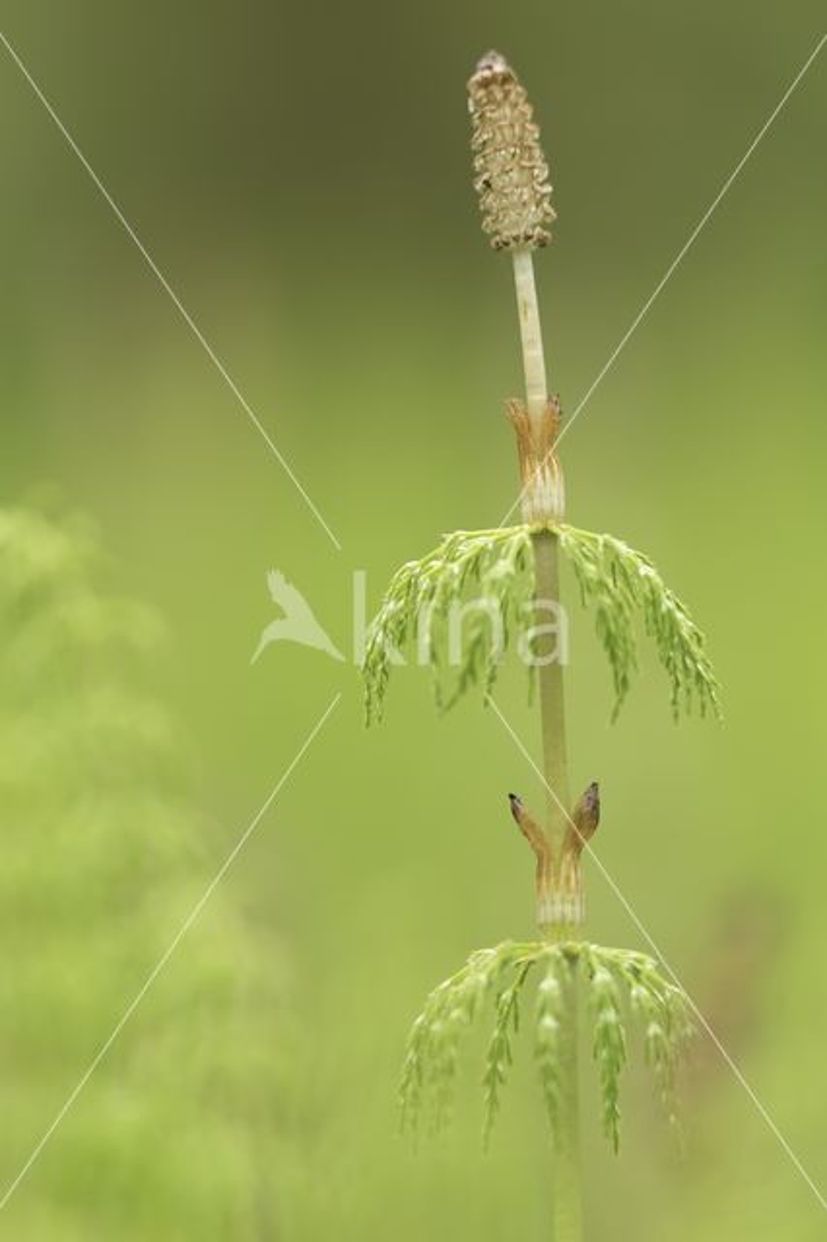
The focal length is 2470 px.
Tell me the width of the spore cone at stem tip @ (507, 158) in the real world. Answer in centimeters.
0.8 cm
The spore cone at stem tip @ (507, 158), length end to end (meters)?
0.022 m
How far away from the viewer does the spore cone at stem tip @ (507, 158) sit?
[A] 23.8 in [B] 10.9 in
B
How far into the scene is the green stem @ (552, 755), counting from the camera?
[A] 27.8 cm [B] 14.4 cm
A
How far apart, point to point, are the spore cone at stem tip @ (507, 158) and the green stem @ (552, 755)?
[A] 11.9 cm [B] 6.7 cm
B
